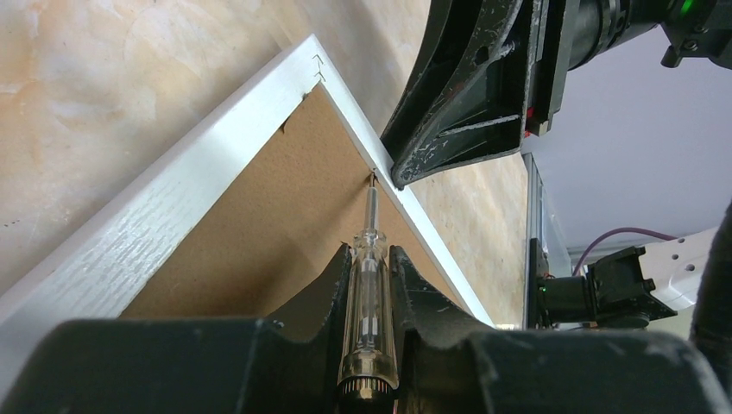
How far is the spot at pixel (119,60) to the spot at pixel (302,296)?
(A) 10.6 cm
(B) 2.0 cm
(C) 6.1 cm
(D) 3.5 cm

(A) 10.6 cm

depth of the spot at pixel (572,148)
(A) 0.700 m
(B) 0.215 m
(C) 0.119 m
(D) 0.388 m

(A) 0.700 m

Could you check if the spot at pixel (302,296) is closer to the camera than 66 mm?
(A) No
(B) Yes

(A) No

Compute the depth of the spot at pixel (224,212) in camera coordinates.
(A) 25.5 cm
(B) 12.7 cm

(B) 12.7 cm

